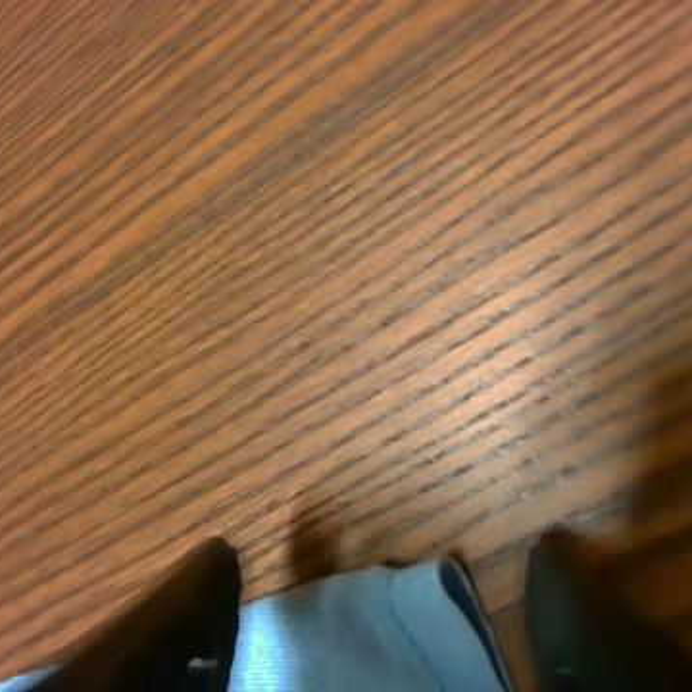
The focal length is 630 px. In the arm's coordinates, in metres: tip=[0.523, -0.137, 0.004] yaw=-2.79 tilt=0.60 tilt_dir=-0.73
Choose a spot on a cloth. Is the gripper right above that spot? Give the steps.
Cloth: pixel (379, 631)
Where the gripper would land: (397, 558)
Error right in the image ≈ -0.004 m
Error up in the image ≈ -0.013 m
Image right, in the arm's axes = (cos(yaw), sin(yaw)) = (cos(-2.79), sin(-2.79)) = (-0.939, -0.344)
Image up, in the arm's axes = (-sin(yaw), cos(yaw)) = (0.344, -0.939)
Move = error right × image right + error up × image up = -0.004 × (-0.939, -0.344) + (-0.013) × (0.344, -0.939) = (-0.001, 0.014) m
Goal = tip + move = (0.523, -0.137) + (-0.001, 0.014) = (0.522, -0.123) m
Distance to move = √((-0.001)² + 0.014²) = 0.014 m
Lined up (within 0.02 m)? 0.014 < 0.02, so yes
